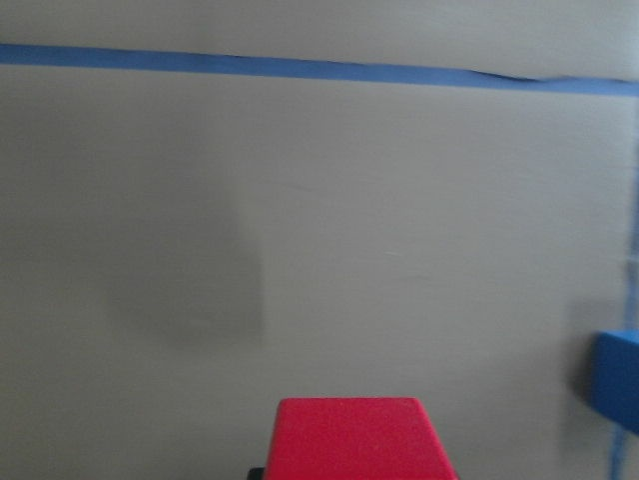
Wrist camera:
**How distant is the spot at pixel <435, 311> from the spot at pixel <171, 273> (millimetres)? Answer in a sentence.**
The direct distance between the spot at pixel <171, 273> and the spot at pixel <435, 311> works out to 149 millimetres.

**Determine whether the spot at pixel <494, 137> is located at a distance greater than 600 millimetres from the camera. Yes or no?**
No.

**Guess how far the spot at pixel <280, 274> is from the lens. Use millimetres. Answer in a sentence.**
Along the camera's viewing axis, the spot at pixel <280, 274> is 253 millimetres out.

**Say the depth of the spot at pixel <156, 174>. Use millimetres. Answer in a sentence.**
The distance from the camera to the spot at pixel <156, 174> is 240 millimetres.

**need distance the spot at pixel <87, 144> to the spot at pixel <156, 174>
Use millimetres. Reply in plain English.**
Straight-line distance, the spot at pixel <87, 144> to the spot at pixel <156, 174>: 36 millimetres.

**Determine the distance from the spot at pixel <280, 274> to the spot at pixel <494, 137>. Use millimetres. Answer in a sentence.**
The segment joining the spot at pixel <280, 274> and the spot at pixel <494, 137> has a length of 145 millimetres.

